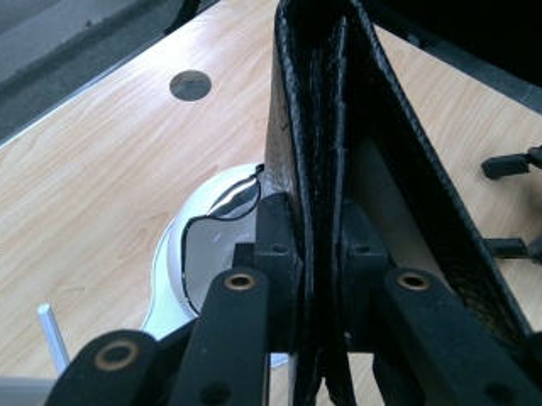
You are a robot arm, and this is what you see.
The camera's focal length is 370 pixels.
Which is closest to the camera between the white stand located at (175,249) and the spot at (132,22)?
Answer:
The white stand located at (175,249)
